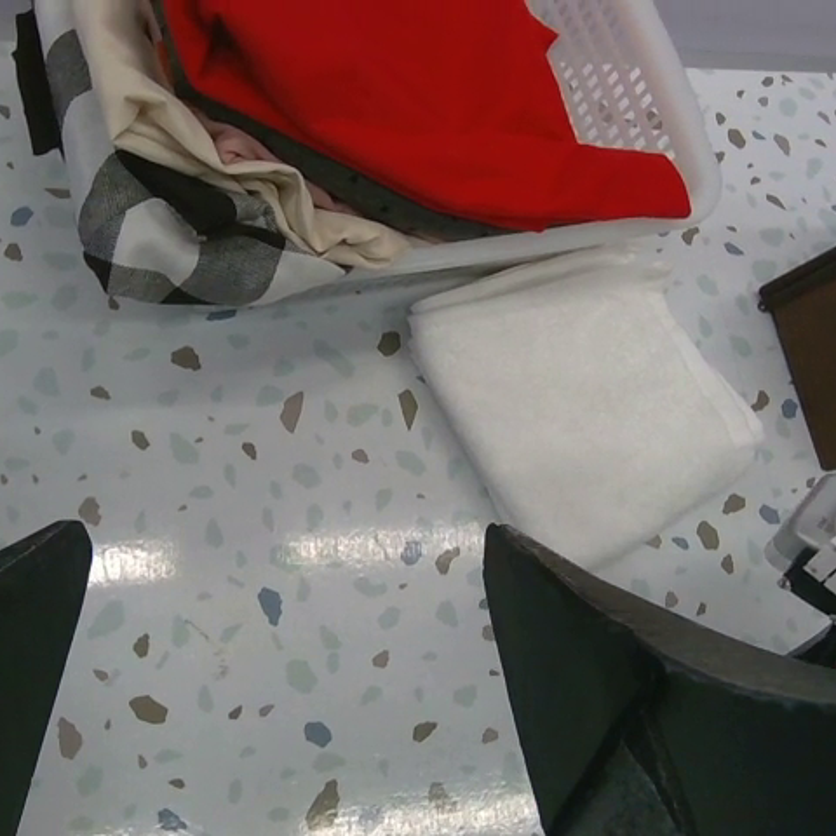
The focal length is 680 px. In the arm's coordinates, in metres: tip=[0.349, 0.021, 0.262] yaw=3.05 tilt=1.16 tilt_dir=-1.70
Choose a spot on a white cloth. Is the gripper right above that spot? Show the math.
White cloth: pixel (598, 427)
Going straight down, the gripper lands at: (253, 605)
Error right in the image ≈ 0.204 m
Error up in the image ≈ 0.105 m
Image right, in the arm's axes = (cos(yaw), sin(yaw)) = (cos(3.05), sin(3.05)) = (-0.996, 0.091)
Image up, in the arm's axes = (-sin(yaw), cos(yaw)) = (-0.091, -0.996)
Move = error right × image right + error up × image up = 0.204 × (-0.996, 0.091) + 0.105 × (-0.091, -0.996) = (-0.213, -0.086) m
Goal = tip + move = (0.349, 0.021) + (-0.213, -0.086) = (0.136, -0.065) m
Length of the move = √((-0.213)² + (-0.086)²) = 0.230 m
Lined up (within 0.02 m)? 0.230 ≥ 0.02, so no
